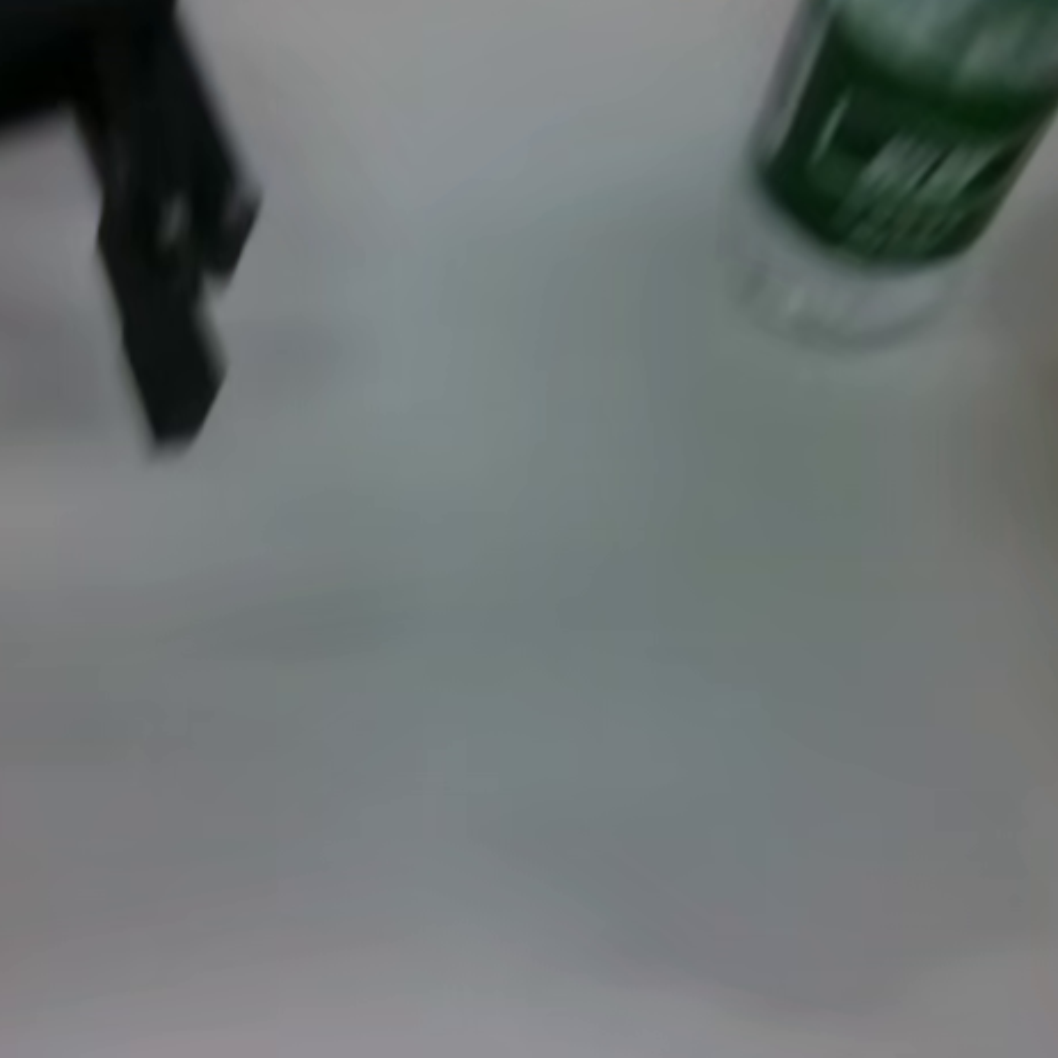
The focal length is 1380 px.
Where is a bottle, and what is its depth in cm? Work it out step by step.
Pixel: (912, 147)
Edges: (786, 37), (1017, 181)
Apparent size = sqrt((1017 - 786)^2 + (181 - 37)^2) = 272 px
Actual size: about 5.8 cm
Distance = focal length * actual size / apparent size = 1380 * 5.8 / 272 = 29.4 cm
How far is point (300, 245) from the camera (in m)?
0.344
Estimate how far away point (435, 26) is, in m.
0.386
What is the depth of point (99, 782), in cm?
27.2
